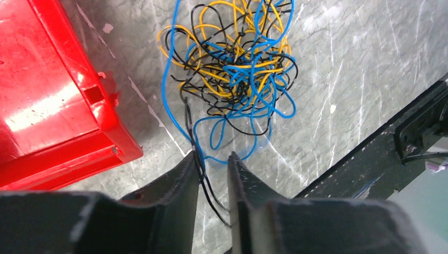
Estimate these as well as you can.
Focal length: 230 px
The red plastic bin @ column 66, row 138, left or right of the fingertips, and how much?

116 millimeters left

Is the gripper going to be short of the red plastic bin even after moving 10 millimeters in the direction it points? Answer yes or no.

yes

